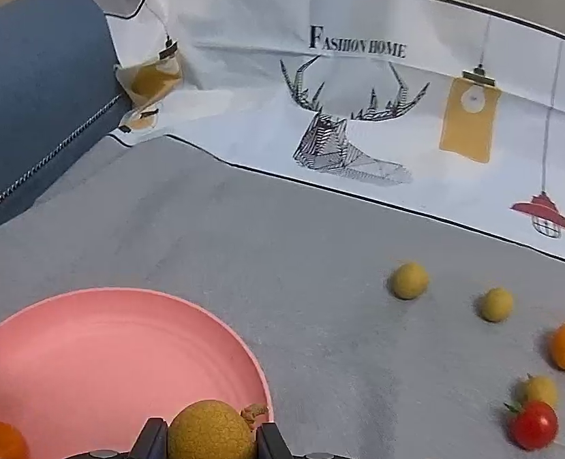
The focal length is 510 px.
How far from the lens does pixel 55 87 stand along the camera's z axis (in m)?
0.465

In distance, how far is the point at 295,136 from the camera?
0.566m

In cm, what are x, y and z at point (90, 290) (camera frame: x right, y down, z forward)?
(-12.9, 3.9, 32.8)

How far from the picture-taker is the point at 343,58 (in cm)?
59.5

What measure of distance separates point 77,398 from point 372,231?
0.286m

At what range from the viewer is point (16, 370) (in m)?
0.286

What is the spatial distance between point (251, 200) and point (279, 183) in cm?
4.0

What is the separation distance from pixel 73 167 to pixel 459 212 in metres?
0.391

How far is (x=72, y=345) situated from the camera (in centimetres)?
31.1

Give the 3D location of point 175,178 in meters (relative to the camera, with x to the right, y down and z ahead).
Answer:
(-0.102, -0.051, 0.486)

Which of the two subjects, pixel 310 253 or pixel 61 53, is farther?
pixel 61 53

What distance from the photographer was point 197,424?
0.122m

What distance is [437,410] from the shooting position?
30.6cm

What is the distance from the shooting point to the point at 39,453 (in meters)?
0.247

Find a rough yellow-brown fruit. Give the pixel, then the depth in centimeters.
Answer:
(212, 447), 11.7 centimeters

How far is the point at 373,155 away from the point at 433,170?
0.223 ft

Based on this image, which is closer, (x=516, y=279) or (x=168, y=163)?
(x=516, y=279)

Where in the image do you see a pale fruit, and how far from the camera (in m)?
(539,389), 0.299 m

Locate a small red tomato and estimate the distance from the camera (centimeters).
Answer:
[533,425], 28.0 centimeters

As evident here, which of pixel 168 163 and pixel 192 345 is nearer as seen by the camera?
pixel 192 345
